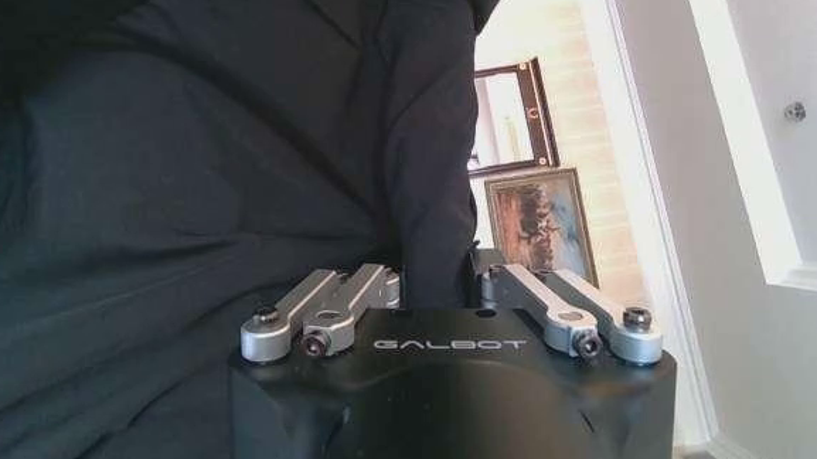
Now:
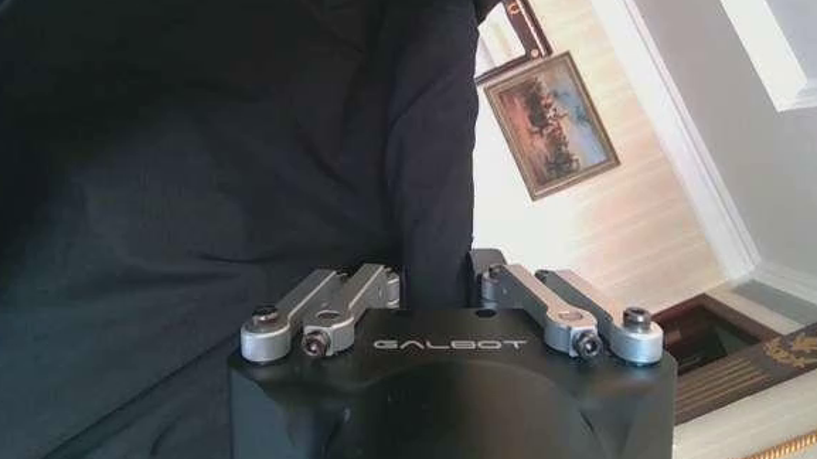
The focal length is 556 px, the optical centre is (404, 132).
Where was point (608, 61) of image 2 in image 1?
[610, 189]
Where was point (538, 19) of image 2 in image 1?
[554, 129]
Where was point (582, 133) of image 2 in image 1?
[569, 252]
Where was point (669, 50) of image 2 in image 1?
[672, 194]
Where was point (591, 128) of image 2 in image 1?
[578, 249]
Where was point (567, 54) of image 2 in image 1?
[573, 170]
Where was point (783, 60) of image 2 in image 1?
[782, 235]
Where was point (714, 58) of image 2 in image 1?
[714, 214]
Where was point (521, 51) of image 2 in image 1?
[529, 156]
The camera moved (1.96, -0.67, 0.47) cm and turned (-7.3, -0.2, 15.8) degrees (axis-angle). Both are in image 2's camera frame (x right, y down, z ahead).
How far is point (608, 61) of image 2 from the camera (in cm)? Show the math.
In image 1: (610, 189)
Lens distortion: small
Without the rotation = (610, 189) rotated by (7.3, 0.2, -15.8) degrees = (611, 60)
Parallax in x = 611 - 608 = 3 px, too small to triangulate
Depth ≈ 366.2 cm
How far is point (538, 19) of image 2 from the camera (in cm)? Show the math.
In image 1: (554, 129)
Lens distortion: small
Without the rotation = (554, 129) rotated by (7.3, 0.2, -15.8) degrees = (542, 17)
Parallax in x = 542 - 538 = 4 px, too small to triangulate
Depth ≈ 371.6 cm
